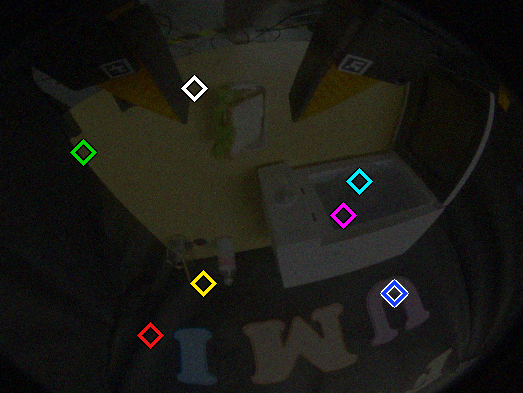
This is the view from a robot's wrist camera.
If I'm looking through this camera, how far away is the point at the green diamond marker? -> The depth is 13.5 in.
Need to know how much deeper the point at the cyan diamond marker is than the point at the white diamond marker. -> 8.6 in farther.
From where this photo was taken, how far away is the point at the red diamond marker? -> Estimated at 20.7 in.
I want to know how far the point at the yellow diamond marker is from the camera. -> About 28.4 in from the camera.
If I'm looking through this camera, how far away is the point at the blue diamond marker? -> Maybe 23.0 in.
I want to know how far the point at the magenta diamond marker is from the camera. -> Roughly 25.5 in.
